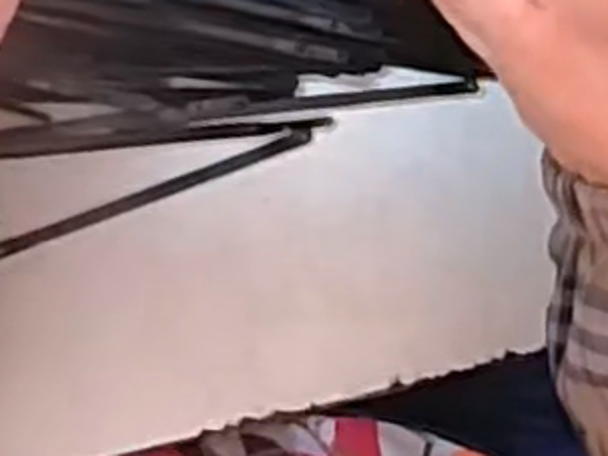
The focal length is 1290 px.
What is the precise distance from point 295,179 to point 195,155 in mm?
28

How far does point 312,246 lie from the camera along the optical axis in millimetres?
353

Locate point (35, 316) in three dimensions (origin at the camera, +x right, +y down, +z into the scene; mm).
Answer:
(-72, 24, 344)

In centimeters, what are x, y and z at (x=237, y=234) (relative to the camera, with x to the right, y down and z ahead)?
(-1.8, 0.2, 35.0)

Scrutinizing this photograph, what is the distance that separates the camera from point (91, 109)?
13.43 inches

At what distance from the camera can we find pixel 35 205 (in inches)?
13.40

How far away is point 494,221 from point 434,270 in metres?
0.022

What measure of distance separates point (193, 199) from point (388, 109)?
0.059 meters

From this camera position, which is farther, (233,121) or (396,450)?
(396,450)

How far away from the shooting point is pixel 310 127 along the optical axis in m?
0.350

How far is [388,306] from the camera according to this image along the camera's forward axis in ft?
1.172

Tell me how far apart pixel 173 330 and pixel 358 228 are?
0.058m

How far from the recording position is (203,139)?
0.346 metres

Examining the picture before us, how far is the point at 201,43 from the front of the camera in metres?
0.334

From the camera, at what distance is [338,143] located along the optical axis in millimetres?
351

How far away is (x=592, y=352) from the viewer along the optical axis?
293 mm

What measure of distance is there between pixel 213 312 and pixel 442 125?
3.19 inches

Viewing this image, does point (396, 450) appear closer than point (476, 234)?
No

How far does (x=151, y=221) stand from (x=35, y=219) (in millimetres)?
31

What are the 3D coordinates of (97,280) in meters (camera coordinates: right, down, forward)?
(-0.056, 0.014, 0.347)

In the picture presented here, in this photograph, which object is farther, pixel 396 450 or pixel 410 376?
pixel 396 450
